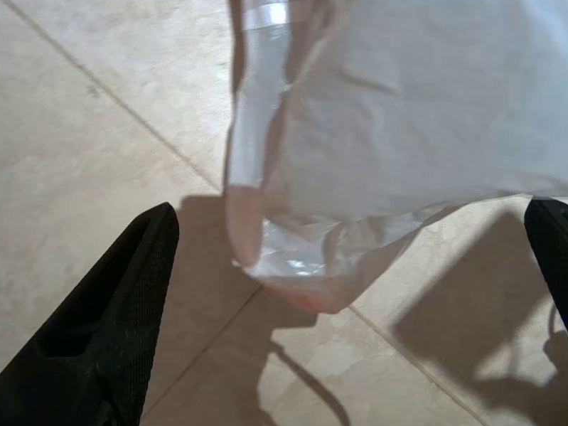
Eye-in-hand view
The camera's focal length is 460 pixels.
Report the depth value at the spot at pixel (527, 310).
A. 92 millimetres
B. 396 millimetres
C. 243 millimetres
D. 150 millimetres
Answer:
B. 396 millimetres
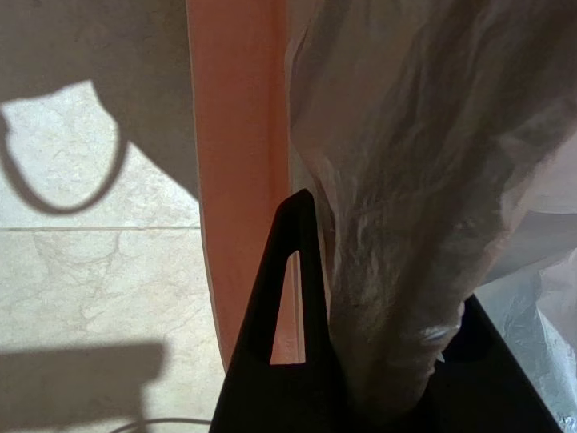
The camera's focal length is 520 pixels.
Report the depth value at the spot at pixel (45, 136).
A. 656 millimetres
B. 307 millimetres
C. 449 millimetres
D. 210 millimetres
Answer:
B. 307 millimetres
